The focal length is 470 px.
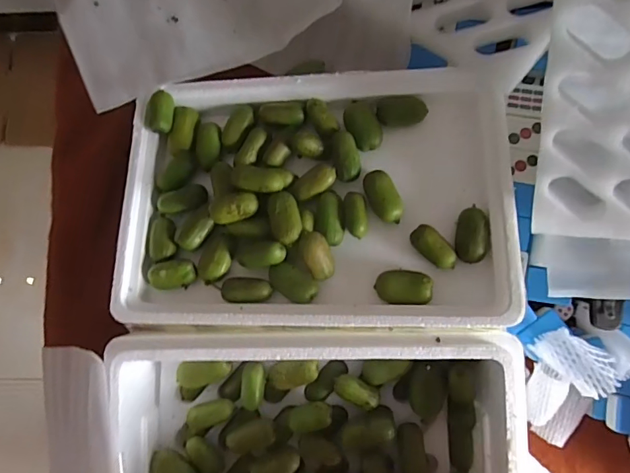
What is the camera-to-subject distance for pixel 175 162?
1.491ft

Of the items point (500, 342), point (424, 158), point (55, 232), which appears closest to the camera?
point (500, 342)

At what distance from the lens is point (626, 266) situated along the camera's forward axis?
387 mm

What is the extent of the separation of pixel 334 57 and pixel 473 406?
370 mm

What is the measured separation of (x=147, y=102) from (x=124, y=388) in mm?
266

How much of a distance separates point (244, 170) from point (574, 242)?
291 millimetres

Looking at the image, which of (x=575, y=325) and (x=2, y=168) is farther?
(x=2, y=168)

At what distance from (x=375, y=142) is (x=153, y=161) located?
0.214 m

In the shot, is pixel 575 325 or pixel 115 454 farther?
pixel 575 325

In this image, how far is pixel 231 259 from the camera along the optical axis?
424 millimetres

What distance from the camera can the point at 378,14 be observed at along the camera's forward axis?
1.393ft

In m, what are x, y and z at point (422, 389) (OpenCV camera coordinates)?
(0.094, 0.134, 0.414)

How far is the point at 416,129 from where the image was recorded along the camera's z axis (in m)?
0.442

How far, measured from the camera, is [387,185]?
0.413m

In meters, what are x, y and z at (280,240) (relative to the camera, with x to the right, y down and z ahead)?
(-0.029, 0.003, 0.400)

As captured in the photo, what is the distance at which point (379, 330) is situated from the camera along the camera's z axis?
15.01 inches

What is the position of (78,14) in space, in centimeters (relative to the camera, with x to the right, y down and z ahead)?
(-23.6, -22.3, 47.3)

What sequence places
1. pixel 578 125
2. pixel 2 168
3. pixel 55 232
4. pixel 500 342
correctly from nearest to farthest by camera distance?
1. pixel 578 125
2. pixel 500 342
3. pixel 55 232
4. pixel 2 168

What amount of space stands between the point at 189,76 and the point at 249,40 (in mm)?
71

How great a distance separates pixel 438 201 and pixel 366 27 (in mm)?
178

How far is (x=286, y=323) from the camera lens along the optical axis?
1.275 ft

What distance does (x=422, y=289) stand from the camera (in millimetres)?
393
